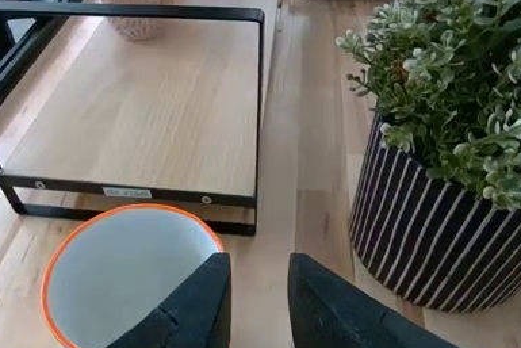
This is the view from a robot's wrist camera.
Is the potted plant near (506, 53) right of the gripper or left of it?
right
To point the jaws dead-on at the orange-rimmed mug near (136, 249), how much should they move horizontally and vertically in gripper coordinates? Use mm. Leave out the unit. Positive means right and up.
[-59, -54]
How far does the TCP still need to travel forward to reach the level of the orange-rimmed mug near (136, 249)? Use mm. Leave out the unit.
120
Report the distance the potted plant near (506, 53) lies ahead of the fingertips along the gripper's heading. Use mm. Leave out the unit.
95
